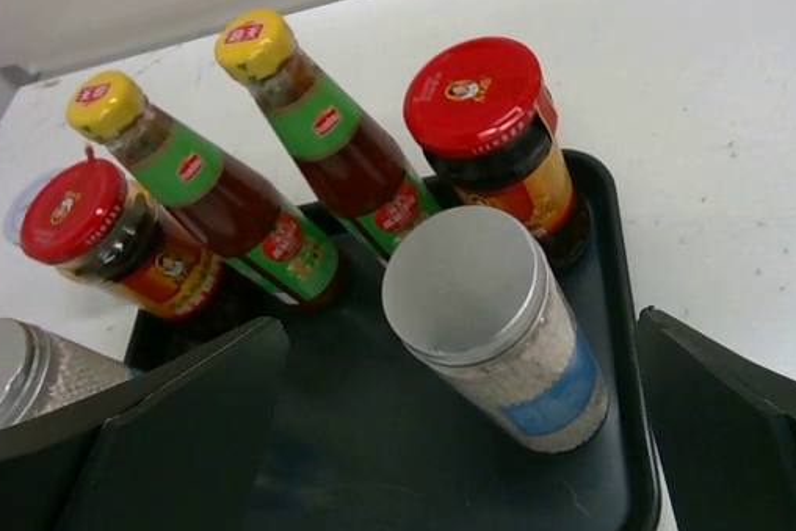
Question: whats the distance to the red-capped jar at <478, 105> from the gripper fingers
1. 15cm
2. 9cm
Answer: 1. 15cm

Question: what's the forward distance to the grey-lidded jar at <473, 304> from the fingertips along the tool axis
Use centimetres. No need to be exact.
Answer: 4cm

